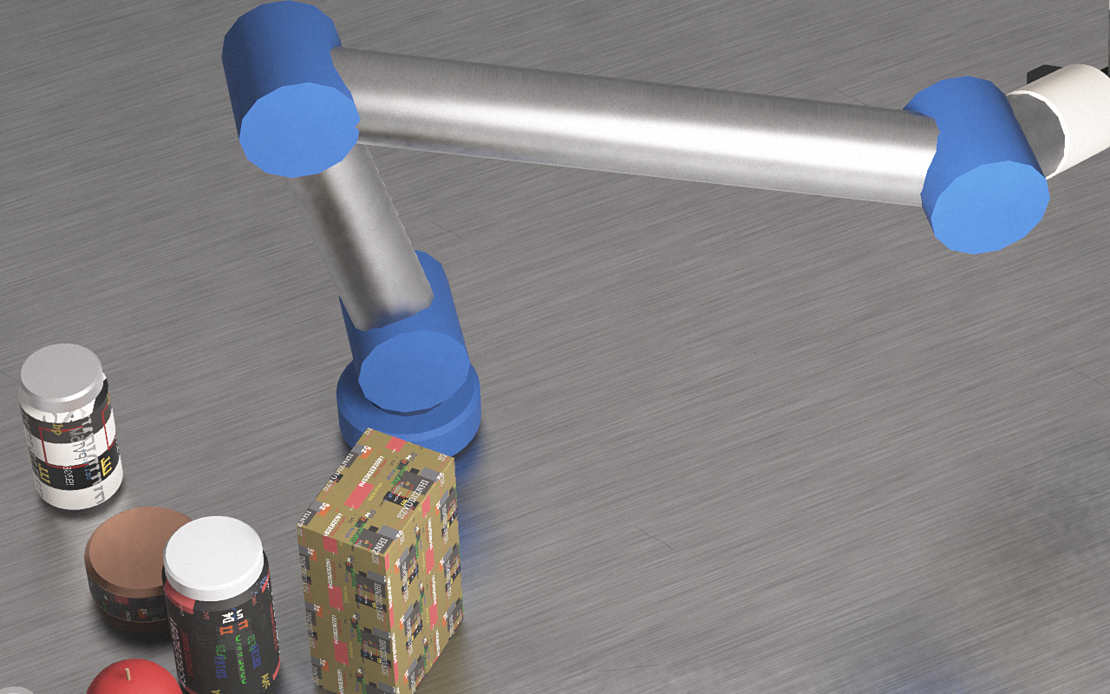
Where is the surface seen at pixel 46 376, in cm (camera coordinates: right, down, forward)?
(-35.7, 2.0, 221.4)

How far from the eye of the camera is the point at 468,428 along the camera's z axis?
7.565 ft

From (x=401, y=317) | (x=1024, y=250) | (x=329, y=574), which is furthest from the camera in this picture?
(x=1024, y=250)

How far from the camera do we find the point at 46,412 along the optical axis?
2.210 m

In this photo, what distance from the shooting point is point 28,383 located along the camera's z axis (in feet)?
7.249

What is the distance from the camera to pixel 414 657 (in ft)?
7.001

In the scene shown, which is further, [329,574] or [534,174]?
[534,174]

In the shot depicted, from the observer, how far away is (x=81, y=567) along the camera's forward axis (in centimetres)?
224.1

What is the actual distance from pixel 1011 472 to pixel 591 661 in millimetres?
352

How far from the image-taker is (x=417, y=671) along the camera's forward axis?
2148 millimetres

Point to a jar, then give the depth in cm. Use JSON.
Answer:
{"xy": [220, 607], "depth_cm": 207.6}

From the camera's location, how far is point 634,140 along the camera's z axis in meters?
2.065

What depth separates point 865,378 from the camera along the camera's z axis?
7.748ft

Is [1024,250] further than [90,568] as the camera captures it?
Yes

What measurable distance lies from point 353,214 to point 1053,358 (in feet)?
1.866

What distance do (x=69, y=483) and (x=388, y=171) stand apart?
42.8 centimetres

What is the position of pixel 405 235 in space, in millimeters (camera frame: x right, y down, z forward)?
(-104, -78, 2202)

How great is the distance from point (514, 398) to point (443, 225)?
0.201 meters
